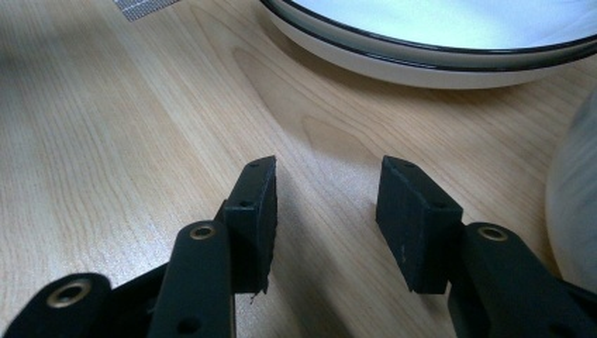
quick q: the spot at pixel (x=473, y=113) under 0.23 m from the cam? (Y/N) Y
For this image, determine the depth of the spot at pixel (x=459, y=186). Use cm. 11.5 cm.
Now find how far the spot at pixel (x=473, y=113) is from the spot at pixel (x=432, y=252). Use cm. Best guess: 9.2 cm.
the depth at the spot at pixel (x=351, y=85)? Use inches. Roughly 5.7 in from the viewpoint.
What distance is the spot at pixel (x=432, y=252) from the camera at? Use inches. Its depth is about 2.7 in.
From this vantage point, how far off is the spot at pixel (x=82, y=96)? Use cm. The depth is 14.6 cm.
